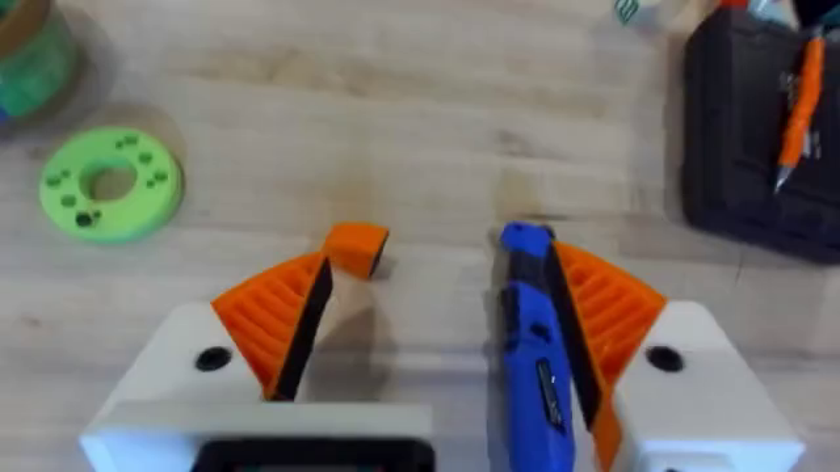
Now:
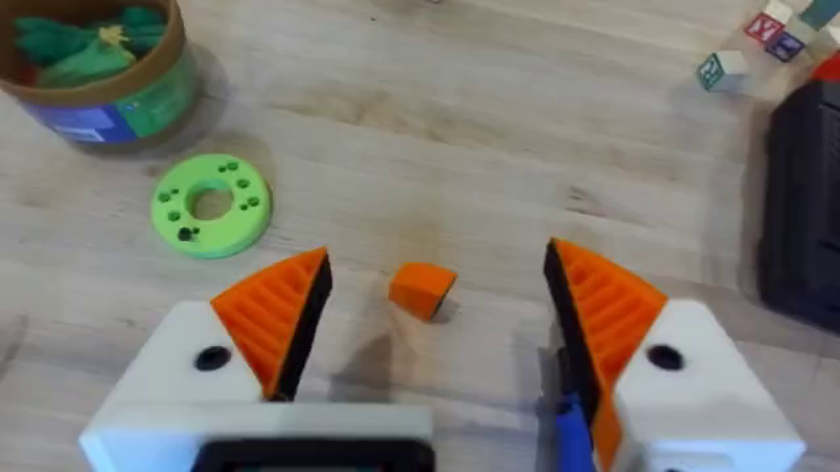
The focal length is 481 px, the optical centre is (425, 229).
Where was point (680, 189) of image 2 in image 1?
[605, 124]
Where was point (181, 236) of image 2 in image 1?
[80, 222]
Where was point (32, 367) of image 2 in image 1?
out of view
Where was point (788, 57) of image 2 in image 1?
out of view
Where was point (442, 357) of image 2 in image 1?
[386, 316]
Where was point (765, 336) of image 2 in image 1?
[693, 257]
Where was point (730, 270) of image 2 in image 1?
[657, 198]
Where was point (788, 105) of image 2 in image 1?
[700, 34]
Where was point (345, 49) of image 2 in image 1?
[247, 3]
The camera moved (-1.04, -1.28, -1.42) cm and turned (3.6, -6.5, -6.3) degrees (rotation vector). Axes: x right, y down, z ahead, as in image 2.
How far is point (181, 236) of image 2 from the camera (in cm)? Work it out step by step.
Same point in image 1: (80, 222)
Lens distortion: small
Without the rotation = (80, 222) rotated by (-3.6, 6.5, 6.3) degrees = (158, 219)
Shift in x = 158 - 181 = -23 px
Pixels from centre = 158 - 425 = -267 px
Depth = (focal length * move right - pixels from centre * move ahead) / shift = (481 * (-1.04) - (-267) * (-1.42)) / (-23) = (-500.24 - 379.14) / (-23) = -879.38 / (-23) = 38.2 cm
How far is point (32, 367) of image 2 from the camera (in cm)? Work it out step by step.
Same point in image 1: out of view, so can't triangulate
Depth by eye ≈ 34.3 cm
